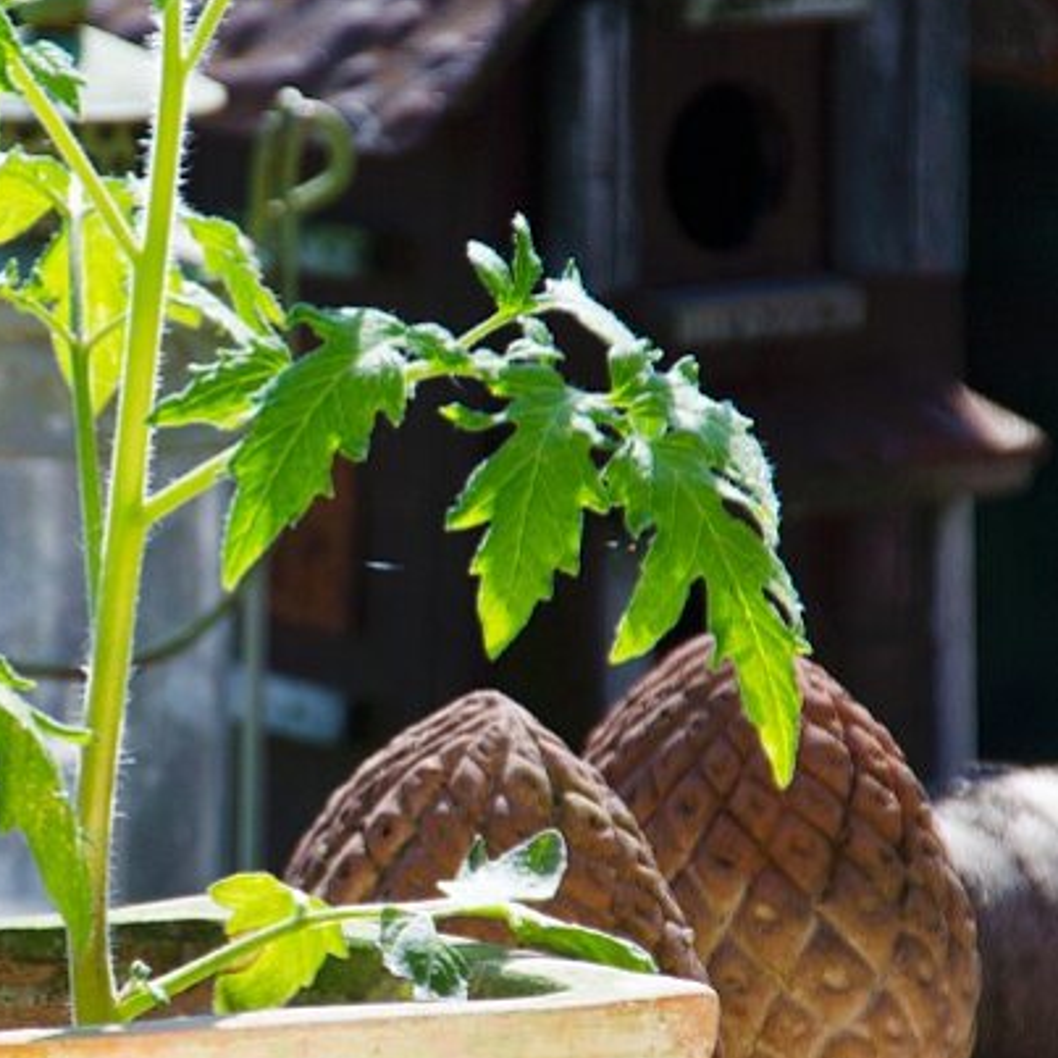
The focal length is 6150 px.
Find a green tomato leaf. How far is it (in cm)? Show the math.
Location: (715, 563)
Edge pixels: (676, 374), (788, 778)
Apparent span = √((788 − 676)² + (778 − 374)²) = 419 px
True span ≈ 6.2 cm
Distance = focal length × true span ÷ apparent span = 6150 × 6.2 ÷ 419 = 91.0 cm
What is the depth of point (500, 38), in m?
1.510
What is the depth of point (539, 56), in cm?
154.6
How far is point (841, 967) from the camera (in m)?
1.048
